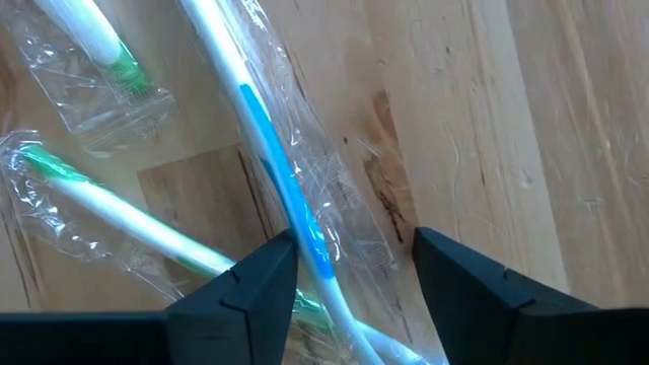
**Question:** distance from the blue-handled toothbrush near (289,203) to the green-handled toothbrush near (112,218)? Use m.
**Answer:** 0.061 m

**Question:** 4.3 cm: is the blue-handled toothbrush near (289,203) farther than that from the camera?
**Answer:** Yes

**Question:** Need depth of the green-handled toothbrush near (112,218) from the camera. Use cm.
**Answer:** 10.8 cm

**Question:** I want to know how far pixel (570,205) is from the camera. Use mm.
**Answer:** 107 mm

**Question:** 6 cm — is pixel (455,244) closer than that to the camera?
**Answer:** No

